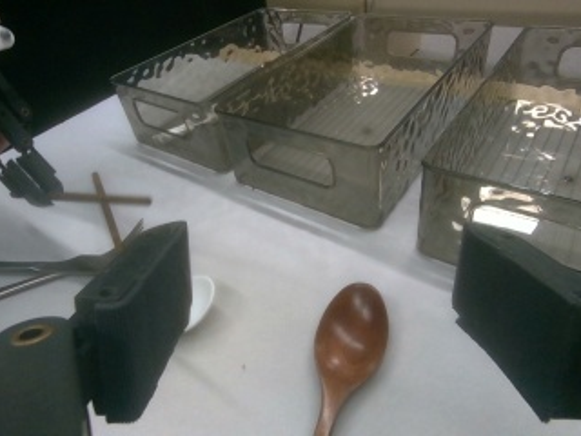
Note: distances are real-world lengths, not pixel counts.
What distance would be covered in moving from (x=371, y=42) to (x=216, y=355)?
16.05 inches

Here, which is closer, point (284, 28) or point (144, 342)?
point (144, 342)

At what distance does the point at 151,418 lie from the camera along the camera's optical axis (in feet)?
0.729

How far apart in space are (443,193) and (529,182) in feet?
0.438

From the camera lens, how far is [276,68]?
39.9 cm

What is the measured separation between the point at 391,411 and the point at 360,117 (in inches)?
12.36

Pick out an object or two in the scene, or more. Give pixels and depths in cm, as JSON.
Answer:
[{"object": "wooden spoon", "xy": [347, 351], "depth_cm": 22.1}]

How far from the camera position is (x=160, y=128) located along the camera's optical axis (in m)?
0.403

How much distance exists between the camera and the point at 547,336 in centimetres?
7.1

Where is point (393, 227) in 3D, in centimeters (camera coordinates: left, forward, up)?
(-7.9, 30.7, -0.8)

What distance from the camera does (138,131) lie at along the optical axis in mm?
447

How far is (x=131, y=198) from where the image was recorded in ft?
1.255

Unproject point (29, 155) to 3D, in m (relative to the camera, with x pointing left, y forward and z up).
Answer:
(0.197, 0.293, 0.047)

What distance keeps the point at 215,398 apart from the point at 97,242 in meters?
0.191

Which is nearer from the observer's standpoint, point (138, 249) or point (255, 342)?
point (138, 249)

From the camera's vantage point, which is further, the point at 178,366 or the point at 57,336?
the point at 178,366

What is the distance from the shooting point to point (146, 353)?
70mm

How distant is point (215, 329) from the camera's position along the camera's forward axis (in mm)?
260
